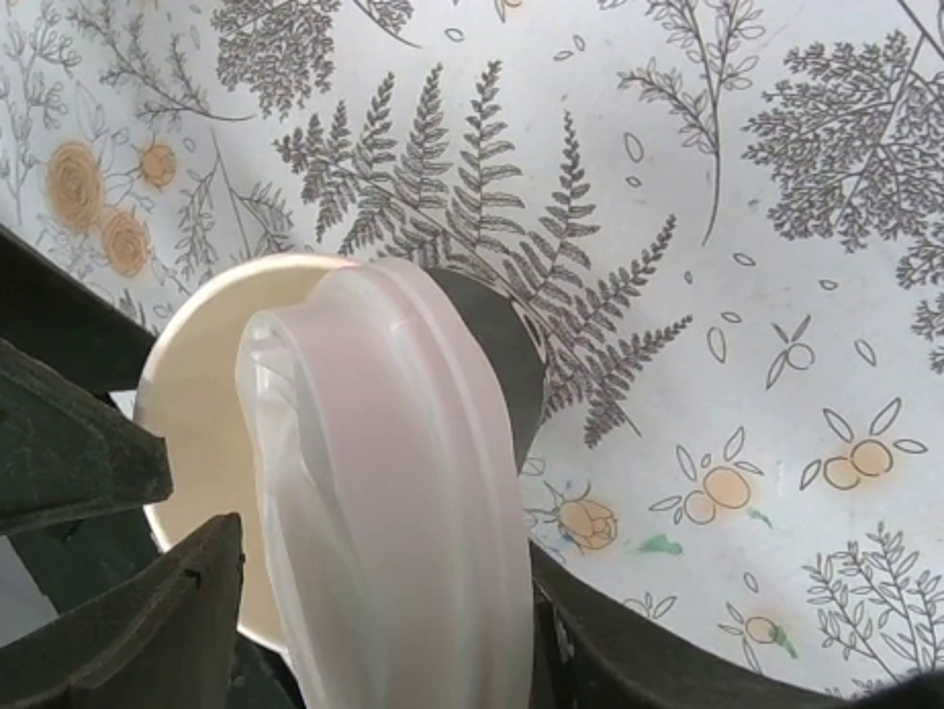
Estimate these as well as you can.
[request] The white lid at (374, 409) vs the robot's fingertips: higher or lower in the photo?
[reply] higher
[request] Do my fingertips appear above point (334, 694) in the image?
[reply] yes
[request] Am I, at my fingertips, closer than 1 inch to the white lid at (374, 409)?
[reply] no
